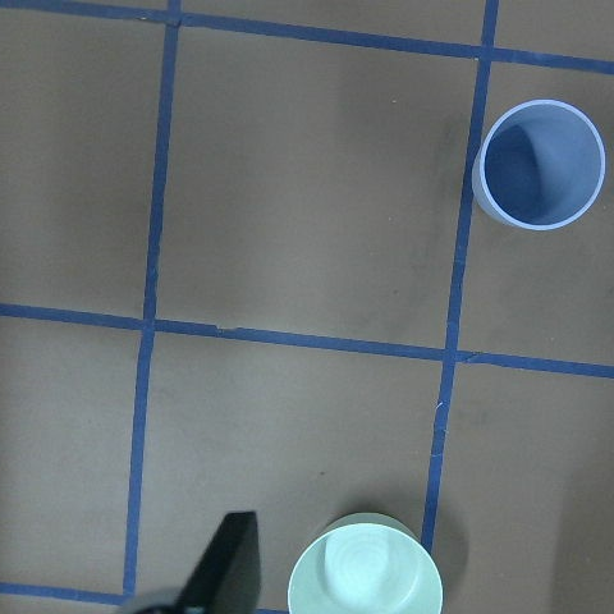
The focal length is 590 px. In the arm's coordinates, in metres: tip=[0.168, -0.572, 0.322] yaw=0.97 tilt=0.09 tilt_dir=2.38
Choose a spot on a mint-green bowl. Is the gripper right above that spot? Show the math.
Mint-green bowl: at (363, 566)
Going straight down, the gripper lands at: (402, 368)
Offset right in the image ≈ -0.037 m
Offset up in the image ≈ -0.169 m
Image right, in the arm's axes = (cos(yaw), sin(yaw)) = (cos(0.97), sin(0.97)) = (0.565, 0.825)
Image up, in the arm's axes = (-sin(yaw), cos(yaw)) = (-0.825, 0.565)
Move = offset right * image right + offset up * image up = -0.037 * (0.565, 0.825) + (-0.169) * (-0.825, 0.565) = (0.119, -0.126) m
Goal = tip + move = (0.168, -0.572) + (0.119, -0.126) = (0.287, -0.698) m
Length of the move = sqrt(0.119^2 + (-0.126)^2) = 0.173 m
Lined up (within 0.02 m)? 0.173 >= 0.02, so no
